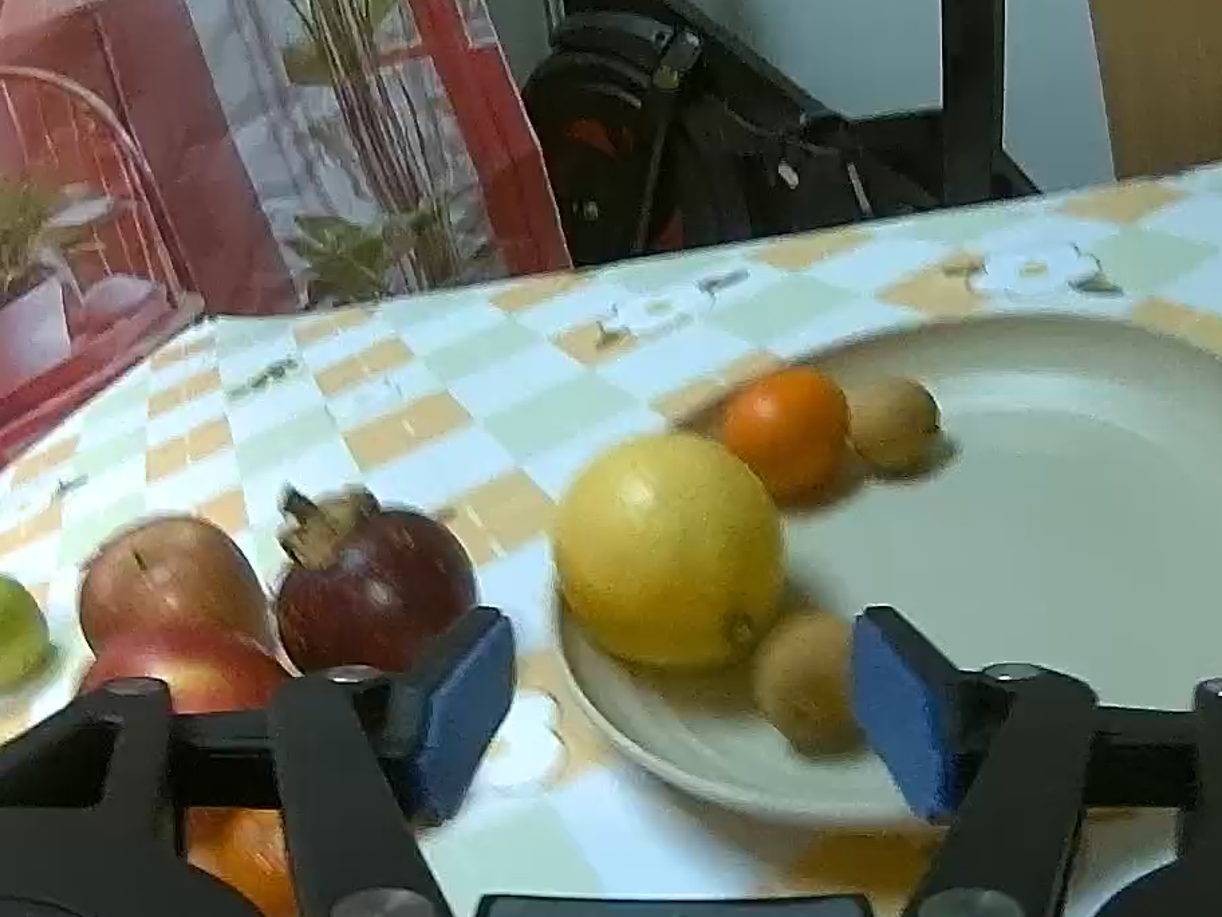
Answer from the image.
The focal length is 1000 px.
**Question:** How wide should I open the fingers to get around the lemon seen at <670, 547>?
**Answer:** 5.4 cm

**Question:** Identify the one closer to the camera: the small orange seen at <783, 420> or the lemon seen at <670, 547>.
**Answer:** the lemon

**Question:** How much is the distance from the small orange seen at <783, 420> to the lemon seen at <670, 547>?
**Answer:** 7.3 cm

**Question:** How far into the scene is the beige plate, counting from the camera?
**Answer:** 23.9 cm

